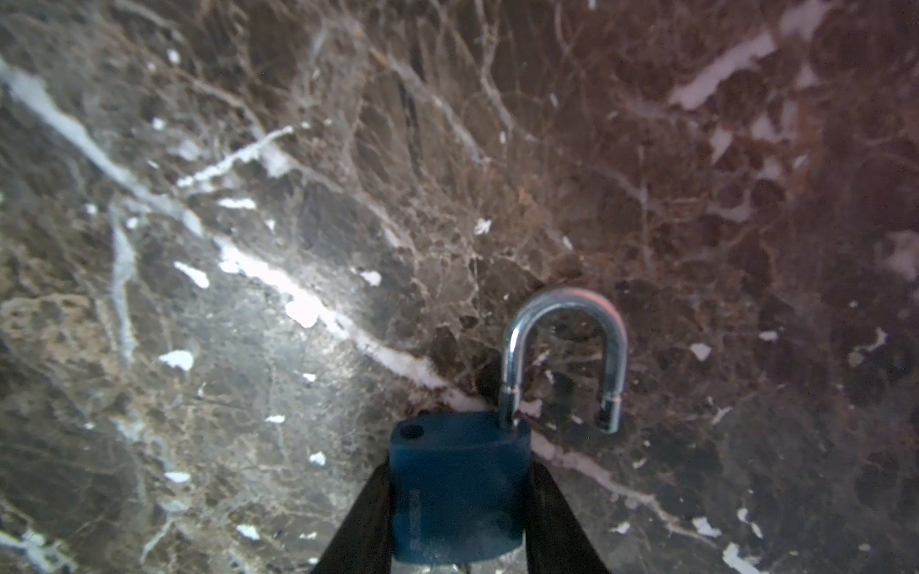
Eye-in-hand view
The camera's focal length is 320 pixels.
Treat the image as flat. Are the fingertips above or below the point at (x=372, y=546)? above
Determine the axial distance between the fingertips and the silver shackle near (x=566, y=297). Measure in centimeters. 1.4 centimeters
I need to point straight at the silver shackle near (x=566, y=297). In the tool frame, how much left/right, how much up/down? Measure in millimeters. right 31 millimeters, up 49 millimeters
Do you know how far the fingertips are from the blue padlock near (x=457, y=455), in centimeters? 2.1 centimeters
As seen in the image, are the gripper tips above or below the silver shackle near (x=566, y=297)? below
